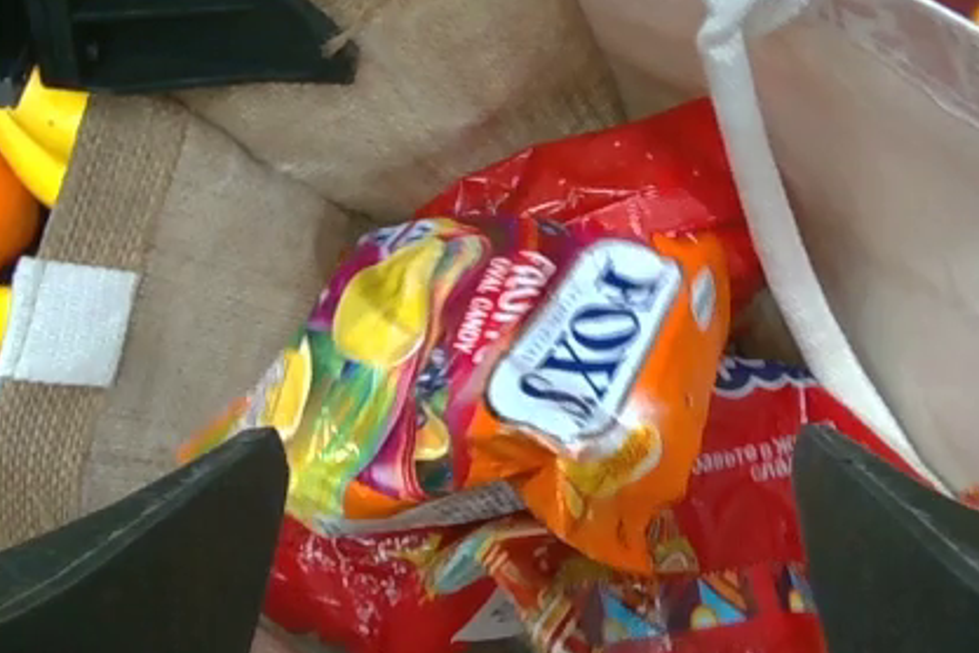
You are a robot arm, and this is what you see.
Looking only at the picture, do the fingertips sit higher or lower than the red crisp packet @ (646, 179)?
In the picture, the fingertips appear lower than the red crisp packet @ (646, 179).

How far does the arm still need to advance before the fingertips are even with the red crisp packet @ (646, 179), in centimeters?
Looks like 15.4 cm.

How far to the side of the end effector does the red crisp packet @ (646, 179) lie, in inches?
It's 1.3 in right.

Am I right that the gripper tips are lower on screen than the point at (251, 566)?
No.

